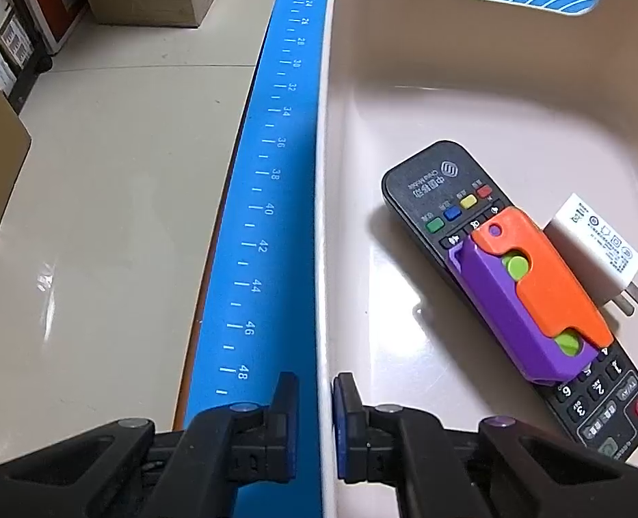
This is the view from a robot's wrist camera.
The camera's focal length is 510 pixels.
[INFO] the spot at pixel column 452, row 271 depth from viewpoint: 8 inches
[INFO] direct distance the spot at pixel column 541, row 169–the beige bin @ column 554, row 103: 2 inches
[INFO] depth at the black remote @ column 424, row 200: 9 inches
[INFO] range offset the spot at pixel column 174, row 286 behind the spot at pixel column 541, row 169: 18 inches
